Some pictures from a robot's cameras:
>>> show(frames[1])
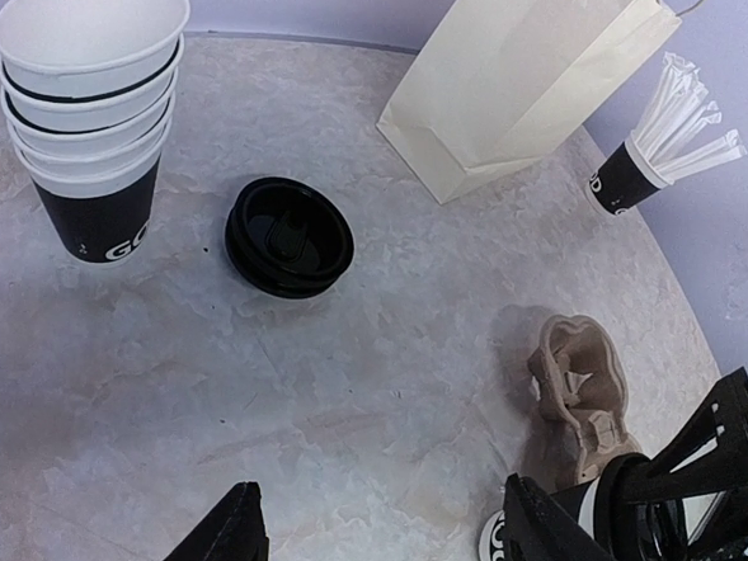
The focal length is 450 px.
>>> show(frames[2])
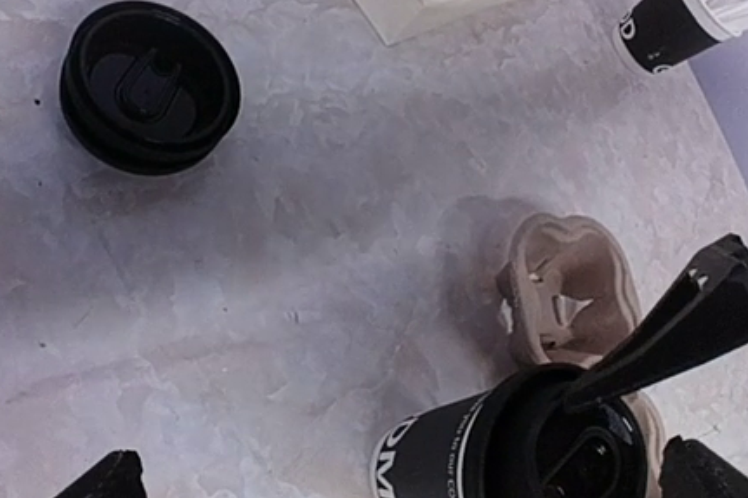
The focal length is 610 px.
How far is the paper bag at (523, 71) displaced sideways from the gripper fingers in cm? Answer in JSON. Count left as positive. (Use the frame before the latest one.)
{"left_cm": -11.2}

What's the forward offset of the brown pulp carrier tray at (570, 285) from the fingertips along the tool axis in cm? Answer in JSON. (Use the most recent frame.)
{"result_cm": 26.3}

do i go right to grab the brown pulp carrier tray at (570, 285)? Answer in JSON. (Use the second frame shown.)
{"result": true}

